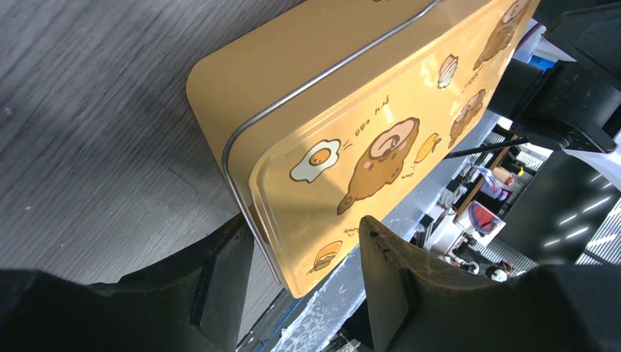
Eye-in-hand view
<question>how much distance between gripper fingers and the gold tin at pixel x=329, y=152
Measure in inches. No need to be exact.</question>
<answer>That's about 2 in.</answer>
